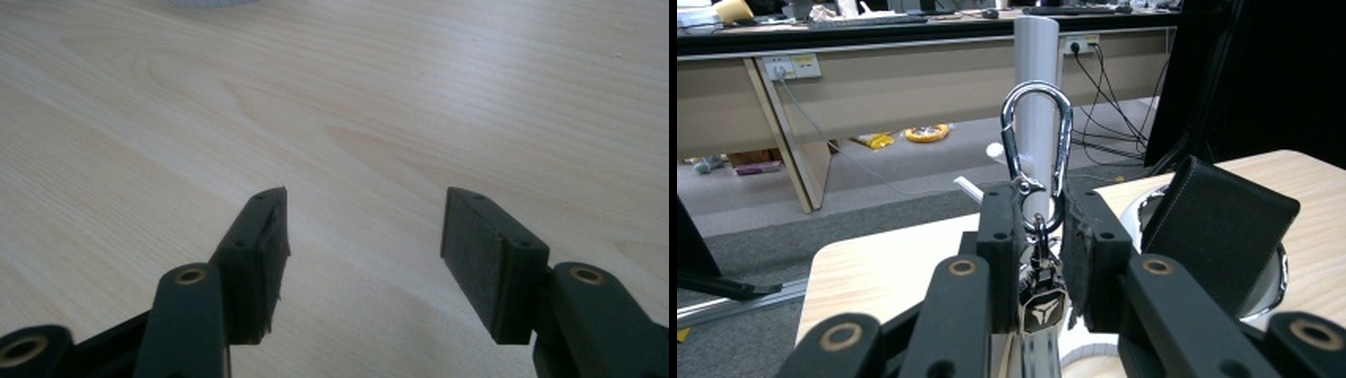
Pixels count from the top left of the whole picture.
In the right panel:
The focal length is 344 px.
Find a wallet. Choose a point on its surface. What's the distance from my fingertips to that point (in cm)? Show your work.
Where the fingertips would meet: at (1040, 211), depth ≈ 11.4 cm
Wallet: at (1220, 229), depth ≈ 26.8 cm
Forward = object depth − fingertip depth = 26.8 − 11.4 = 15.4 cm
Right of the fingertips ≈ 15.5 cm
Down from the fingertips ≈ 2.4 cm
Straight-line distance = √(forward² + right² + down²) = √(15.4² + 15.5² + 2.4²) = 22.0 cm
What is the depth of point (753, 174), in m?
1.869
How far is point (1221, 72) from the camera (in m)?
1.263
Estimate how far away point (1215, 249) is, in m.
0.270
